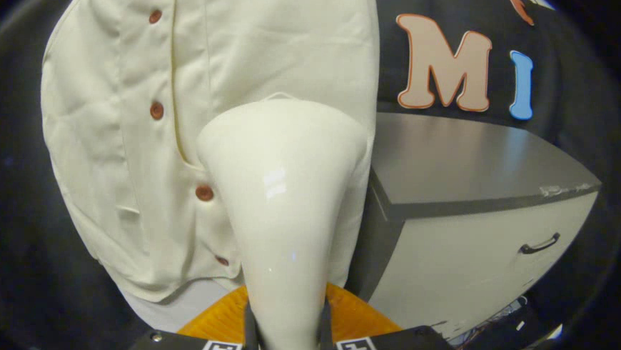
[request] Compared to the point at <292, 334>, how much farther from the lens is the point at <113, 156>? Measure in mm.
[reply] About 66 mm
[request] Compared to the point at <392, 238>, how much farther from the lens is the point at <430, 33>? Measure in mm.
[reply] About 266 mm
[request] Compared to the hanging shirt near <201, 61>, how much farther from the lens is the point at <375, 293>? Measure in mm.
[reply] About 58 mm
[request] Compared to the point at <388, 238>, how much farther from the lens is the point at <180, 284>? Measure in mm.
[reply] About 49 mm
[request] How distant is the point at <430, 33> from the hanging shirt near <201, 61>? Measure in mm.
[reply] About 591 mm
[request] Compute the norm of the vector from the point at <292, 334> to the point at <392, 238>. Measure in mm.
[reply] About 103 mm
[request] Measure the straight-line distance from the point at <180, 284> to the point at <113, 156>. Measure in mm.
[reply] About 177 mm
